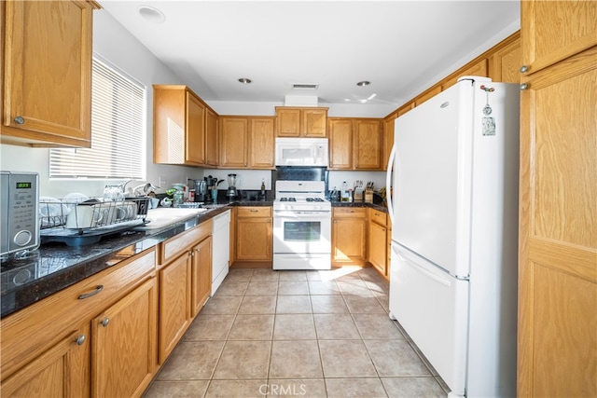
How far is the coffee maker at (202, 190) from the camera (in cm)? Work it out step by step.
Edge pixels: (201, 179), (202, 202)
Real size ≈ 30.9 cm
Size in pixels = √((202 − 201)² + (202 − 179)²) = 23 px
Focal length ≈ 260 px
Depth = focal length × real size ÷ size in pixels = 260 × 30.9 ÷ 23 = 349.3 cm
